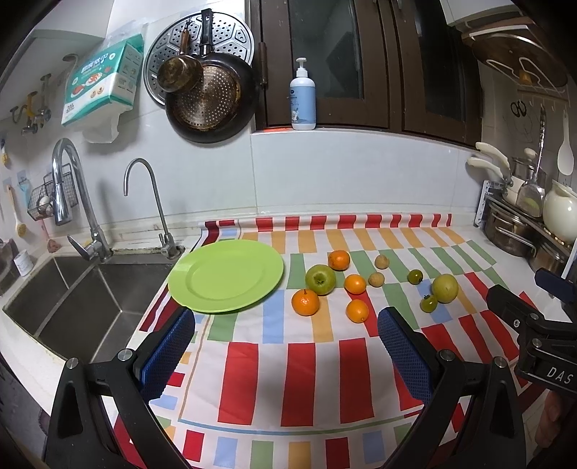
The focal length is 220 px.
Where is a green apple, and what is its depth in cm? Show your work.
Location: (319, 279)
Edge pixels: (308, 270), (334, 287)
Size in pixels = √((334 - 308)² + (287 - 270)²) = 31 px
True size ≈ 5.0 cm
Depth = focal length × true size / size in pixels = 220 × 5.0 / 31 = 35.5 cm
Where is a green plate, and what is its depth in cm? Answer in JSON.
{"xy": [227, 276], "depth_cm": 40.5}
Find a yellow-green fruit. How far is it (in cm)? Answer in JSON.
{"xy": [445, 287], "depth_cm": 29.0}
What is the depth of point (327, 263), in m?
0.433
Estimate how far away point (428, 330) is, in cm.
26.3
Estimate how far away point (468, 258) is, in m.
0.401
